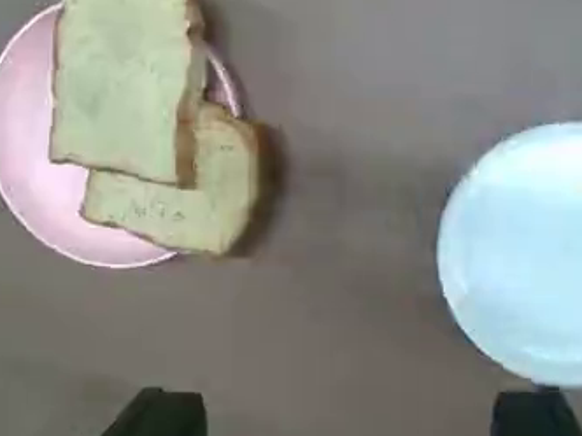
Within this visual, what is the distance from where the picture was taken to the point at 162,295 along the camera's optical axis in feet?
1.831

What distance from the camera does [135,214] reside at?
0.511 metres

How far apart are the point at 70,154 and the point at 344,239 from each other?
20.4cm

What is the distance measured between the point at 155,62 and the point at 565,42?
0.921 ft

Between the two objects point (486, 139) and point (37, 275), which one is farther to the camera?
point (37, 275)

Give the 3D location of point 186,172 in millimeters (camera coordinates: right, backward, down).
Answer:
(-69, -480, -32)

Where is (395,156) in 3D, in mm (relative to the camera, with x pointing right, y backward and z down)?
(76, -487, -45)

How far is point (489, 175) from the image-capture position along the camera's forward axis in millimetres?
462

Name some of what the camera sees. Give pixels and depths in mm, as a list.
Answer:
- empty white plate (575,256): 459 mm
- pink plate (25,167): 557 mm
- toast slices (123,77): 484 mm

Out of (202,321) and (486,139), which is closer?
(486,139)

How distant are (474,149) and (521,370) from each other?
162 mm

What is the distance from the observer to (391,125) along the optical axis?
0.484 metres

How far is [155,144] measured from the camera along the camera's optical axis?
1.577ft

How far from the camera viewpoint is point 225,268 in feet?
1.768

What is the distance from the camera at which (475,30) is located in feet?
1.496

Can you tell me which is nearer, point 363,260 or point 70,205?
point 363,260

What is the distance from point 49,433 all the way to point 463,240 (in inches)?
15.16

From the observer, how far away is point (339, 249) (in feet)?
1.675
